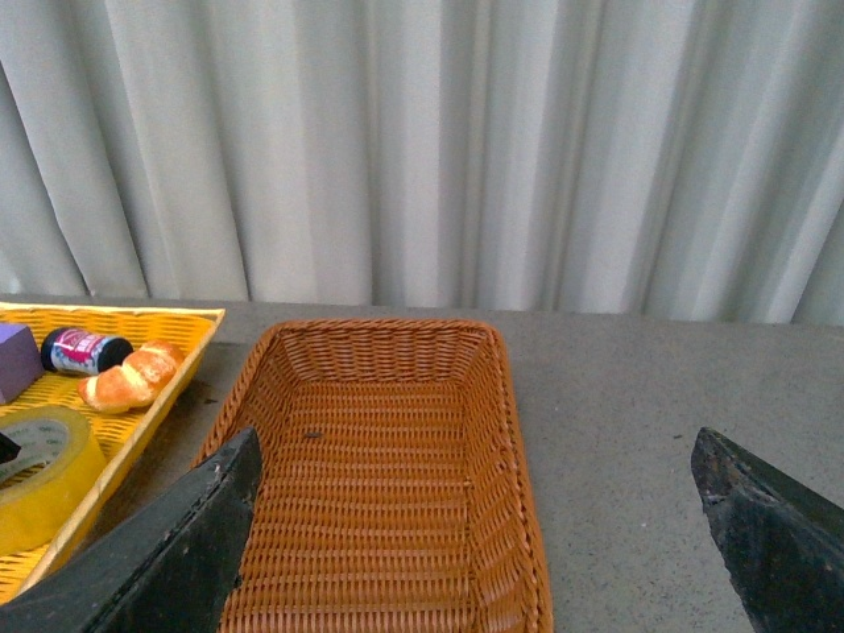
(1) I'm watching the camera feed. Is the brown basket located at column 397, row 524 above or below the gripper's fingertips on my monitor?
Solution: below
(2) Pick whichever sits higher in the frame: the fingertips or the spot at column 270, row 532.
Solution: the fingertips
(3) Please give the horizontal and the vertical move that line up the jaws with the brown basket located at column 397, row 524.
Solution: 1.1 inches left, 10.4 inches down
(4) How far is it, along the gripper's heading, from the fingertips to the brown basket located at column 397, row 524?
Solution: 7.6 inches
